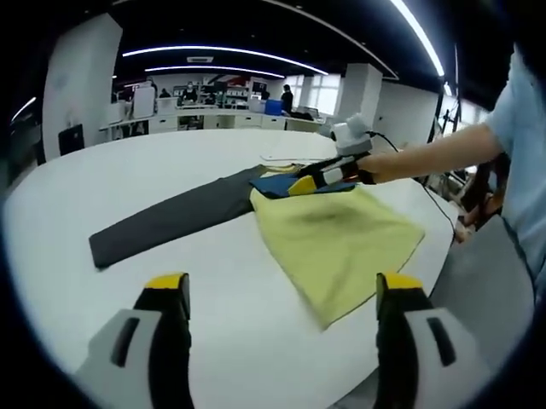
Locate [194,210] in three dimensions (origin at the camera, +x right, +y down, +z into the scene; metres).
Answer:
(-0.155, 0.019, 0.298)

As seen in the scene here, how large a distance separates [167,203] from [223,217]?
12.5 cm

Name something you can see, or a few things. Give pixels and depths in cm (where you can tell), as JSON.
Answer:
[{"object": "blue sleeve", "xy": [275, 185], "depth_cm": 41.8}, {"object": "white table", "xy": [77, 187]}, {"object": "dark grey sleeve", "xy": [171, 217], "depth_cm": 27.0}]

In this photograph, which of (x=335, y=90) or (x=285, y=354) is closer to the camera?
(x=285, y=354)

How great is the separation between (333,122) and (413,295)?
10.659ft

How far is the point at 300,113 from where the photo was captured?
2.875 m

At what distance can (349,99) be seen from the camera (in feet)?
12.863

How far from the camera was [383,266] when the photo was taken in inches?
9.67

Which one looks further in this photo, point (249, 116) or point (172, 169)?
point (249, 116)

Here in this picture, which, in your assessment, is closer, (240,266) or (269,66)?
(240,266)

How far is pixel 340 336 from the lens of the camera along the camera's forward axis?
0.482 ft

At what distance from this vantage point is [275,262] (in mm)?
233

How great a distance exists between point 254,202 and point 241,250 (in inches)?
4.75

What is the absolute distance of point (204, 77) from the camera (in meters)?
4.958

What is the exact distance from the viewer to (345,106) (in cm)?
409.1

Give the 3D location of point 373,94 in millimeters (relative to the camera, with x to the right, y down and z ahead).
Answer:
(2378, -2739, 3605)

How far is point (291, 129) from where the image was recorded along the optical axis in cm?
288.5

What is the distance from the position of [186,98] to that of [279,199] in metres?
5.909
